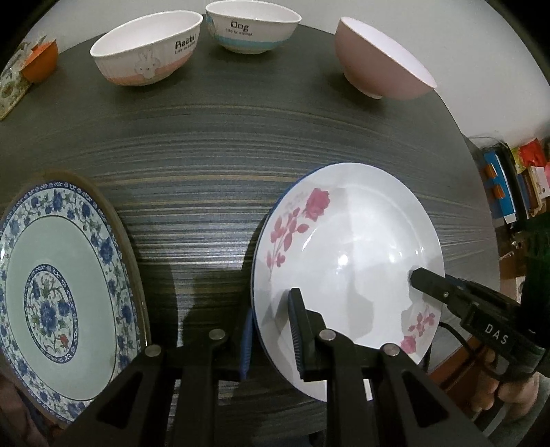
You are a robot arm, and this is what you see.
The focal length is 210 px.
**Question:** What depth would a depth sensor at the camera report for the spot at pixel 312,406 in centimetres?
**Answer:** approx. 12.0cm

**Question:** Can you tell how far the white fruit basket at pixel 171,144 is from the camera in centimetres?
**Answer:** no white fruit basket in view

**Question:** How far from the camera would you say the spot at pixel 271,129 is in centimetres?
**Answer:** approx. 16.1cm

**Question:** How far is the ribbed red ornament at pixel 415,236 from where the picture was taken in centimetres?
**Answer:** not visible

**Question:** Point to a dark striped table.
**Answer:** 206,165

